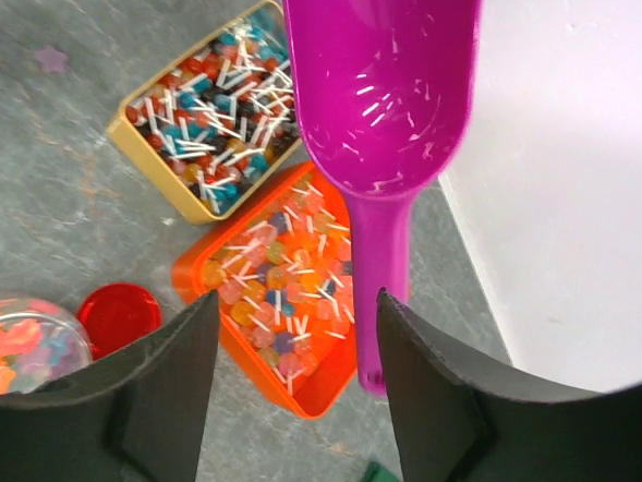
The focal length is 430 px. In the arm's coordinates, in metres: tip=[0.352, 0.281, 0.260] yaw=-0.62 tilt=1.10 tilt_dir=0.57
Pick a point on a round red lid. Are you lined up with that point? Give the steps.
Round red lid: at (120, 313)
Going straight down, the gripper lands at: (124, 297)
Offset right in the picture ≈ -0.002 m
Offset up in the picture ≈ -0.013 m
Picture right, in the arm's axes = (cos(yaw), sin(yaw)) = (cos(-0.62), sin(-0.62)) = (0.814, -0.581)
Picture up, in the arm's axes = (-sin(yaw), cos(yaw)) = (0.581, 0.814)
Move = offset right × picture right + offset up × picture up = -0.002 × (0.814, -0.581) + (-0.013) × (0.581, 0.814) = (-0.009, -0.009) m
Target = tip + move = (0.352, 0.281) + (-0.009, -0.009) = (0.343, 0.272) m
Distance to move = √((-0.009)² + (-0.009)²) = 0.013 m
Lined up (within 0.02 m)? 0.013 < 0.02, so yes
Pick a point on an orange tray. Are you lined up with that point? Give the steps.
Orange tray: at (316, 392)
Going straight down, the gripper lands at: (124, 297)
Offset right in the picture ≈ 0.174 m
Offset up in the picture ≈ -0.093 m
Picture right, in the arm's axes = (cos(yaw), sin(yaw)) = (cos(-0.62), sin(-0.62)) = (0.814, -0.581)
Picture up, in the arm's axes = (-sin(yaw), cos(yaw)) = (0.581, 0.814)
Move = offset right × picture right + offset up × picture up = 0.174 × (0.814, -0.581) + (-0.093) × (0.581, 0.814) = (0.088, -0.177) m
Target = tip + move = (0.352, 0.281) + (0.088, -0.177) = (0.440, 0.104) m
Distance to move = √(0.088² + (-0.177)²) = 0.198 m
Lined up (within 0.02 m)? 0.198 ≥ 0.02, so no
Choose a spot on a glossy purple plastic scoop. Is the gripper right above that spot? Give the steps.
Glossy purple plastic scoop: at (384, 48)
Going straight down, the gripper lands at: (124, 297)
Offset right in the picture ≈ 0.018 m
Offset up in the picture ≈ 0.088 m
Picture right, in the arm's axes = (cos(yaw), sin(yaw)) = (cos(-0.62), sin(-0.62)) = (0.814, -0.581)
Picture up, in the arm's axes = (-sin(yaw), cos(yaw)) = (0.581, 0.814)
Move = offset right × picture right + offset up × picture up = 0.018 × (0.814, -0.581) + 0.088 × (0.581, 0.814) = (0.066, 0.061) m
Target = tip + move = (0.352, 0.281) + (0.066, 0.061) = (0.418, 0.342) m
Distance to move = √(0.066² + 0.061²) = 0.090 m
Lined up (within 0.02 m)? 0.090 ≥ 0.02, so no
